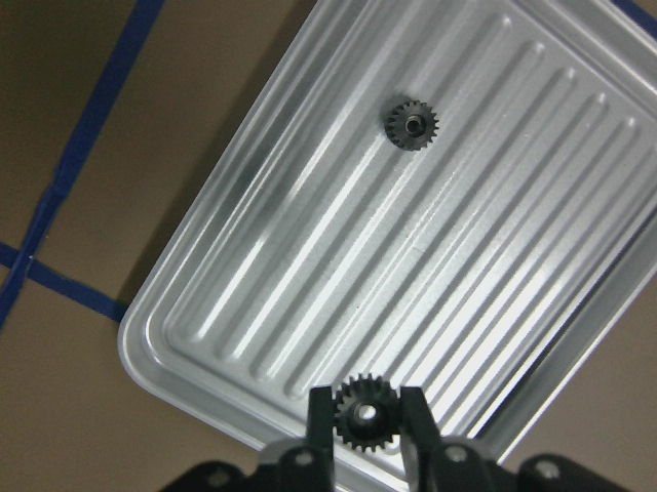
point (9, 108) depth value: 0.206 m
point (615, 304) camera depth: 0.239 m
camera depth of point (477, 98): 0.217 m
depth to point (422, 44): 0.210 m
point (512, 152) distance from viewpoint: 0.223 m
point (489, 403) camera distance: 0.249 m
